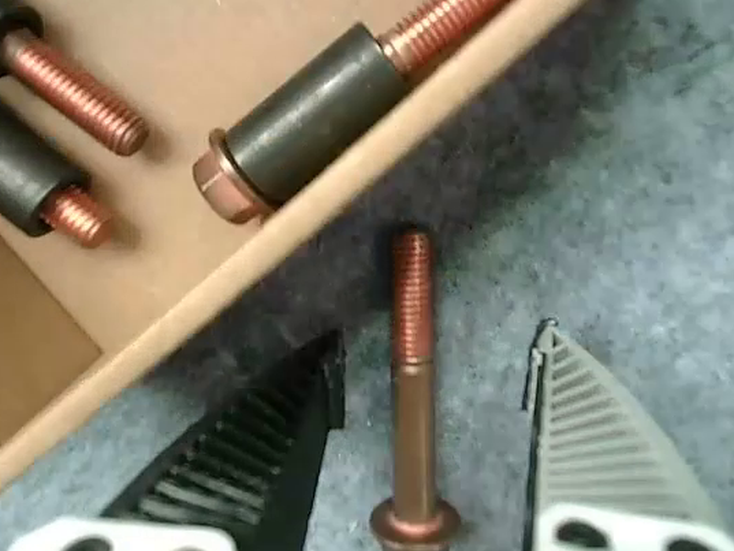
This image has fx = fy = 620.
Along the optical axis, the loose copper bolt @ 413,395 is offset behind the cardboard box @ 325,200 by 2.0 inches.
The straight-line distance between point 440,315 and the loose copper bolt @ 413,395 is 0.7 inches.
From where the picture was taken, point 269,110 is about 4.5 inches away.
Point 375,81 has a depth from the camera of 4.3 inches.
